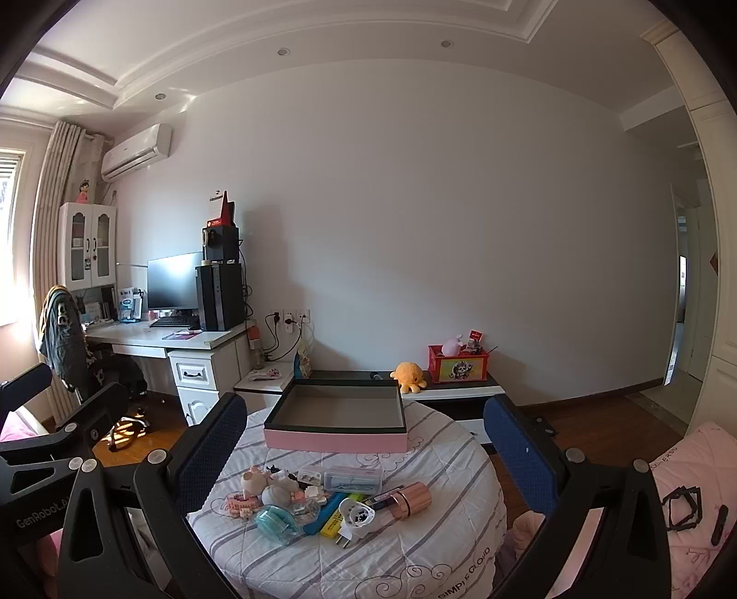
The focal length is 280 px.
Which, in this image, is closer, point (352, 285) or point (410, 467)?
point (410, 467)

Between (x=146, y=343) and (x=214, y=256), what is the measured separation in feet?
2.118

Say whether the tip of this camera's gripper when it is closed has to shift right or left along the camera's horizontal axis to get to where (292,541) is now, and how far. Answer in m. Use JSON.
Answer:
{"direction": "left", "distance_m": 0.098}

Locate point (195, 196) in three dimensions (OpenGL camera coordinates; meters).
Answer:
(-1.216, 0.860, -1.661)

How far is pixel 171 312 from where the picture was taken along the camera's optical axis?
1.734m

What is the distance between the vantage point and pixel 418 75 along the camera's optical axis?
1.456 metres

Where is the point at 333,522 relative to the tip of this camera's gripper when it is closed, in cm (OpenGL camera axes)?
(-4.3, -25.6, -19.3)

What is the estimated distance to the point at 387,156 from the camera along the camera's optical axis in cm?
157.5

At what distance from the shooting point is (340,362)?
1779mm

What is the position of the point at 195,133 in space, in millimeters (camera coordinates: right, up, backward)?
(-1302, 1417, -1583)

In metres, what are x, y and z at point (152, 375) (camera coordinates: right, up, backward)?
(-1.862, -0.527, -1.957)

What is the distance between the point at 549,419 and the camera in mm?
1648

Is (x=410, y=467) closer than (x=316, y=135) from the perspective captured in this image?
Yes

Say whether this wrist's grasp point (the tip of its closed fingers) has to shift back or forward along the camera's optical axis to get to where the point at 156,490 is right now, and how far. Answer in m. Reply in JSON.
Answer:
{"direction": "back", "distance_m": 0.080}

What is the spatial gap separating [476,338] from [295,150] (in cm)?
167.5

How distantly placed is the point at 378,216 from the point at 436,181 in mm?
435

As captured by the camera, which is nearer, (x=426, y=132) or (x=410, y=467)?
(x=410, y=467)

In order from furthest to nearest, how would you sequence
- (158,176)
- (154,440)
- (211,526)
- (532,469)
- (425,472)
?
1. (158,176)
2. (154,440)
3. (425,472)
4. (211,526)
5. (532,469)

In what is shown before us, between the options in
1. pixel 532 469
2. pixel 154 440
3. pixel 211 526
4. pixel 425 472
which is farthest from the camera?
pixel 154 440

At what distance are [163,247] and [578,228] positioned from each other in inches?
121.65

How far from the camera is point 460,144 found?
153.3 cm

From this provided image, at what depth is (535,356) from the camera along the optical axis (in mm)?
1711

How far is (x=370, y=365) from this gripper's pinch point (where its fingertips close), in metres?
1.666

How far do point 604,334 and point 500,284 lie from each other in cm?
109.8

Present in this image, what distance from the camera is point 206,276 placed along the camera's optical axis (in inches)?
54.15

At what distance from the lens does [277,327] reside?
1746 millimetres

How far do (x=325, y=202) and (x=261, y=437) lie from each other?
1.449 metres
